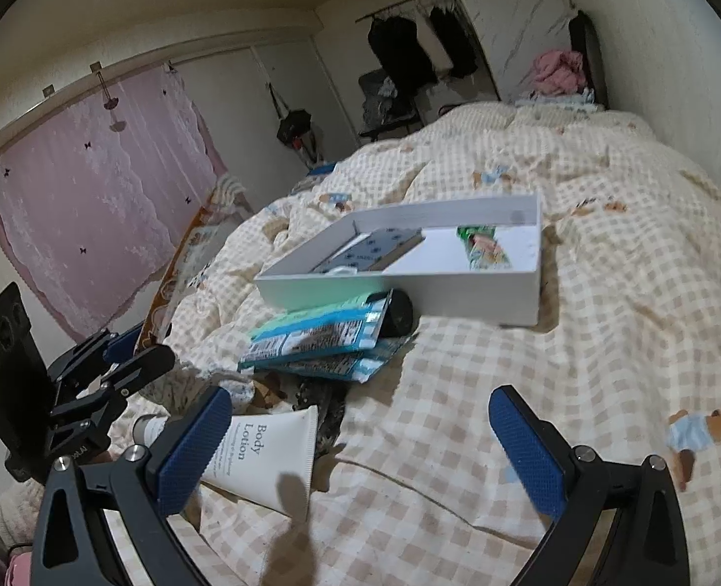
The spot at pixel x=583, y=151 is how far from the camera? A rough figure will do.

322 mm

Check which of the spot at pixel x=523, y=535 and the spot at pixel x=443, y=72 is farther from the camera.

the spot at pixel x=443, y=72

So how far away from us is the spot at pixel x=125, y=142 in this picture? A rough figure will do.

1119 mm

How far does the spot at pixel x=296, y=298 lie from the point of view of this shot? A rough figure will do.

281 mm

Guess how far the spot at pixel x=274, y=479 is from the lens. A rough figure will do.

117 mm

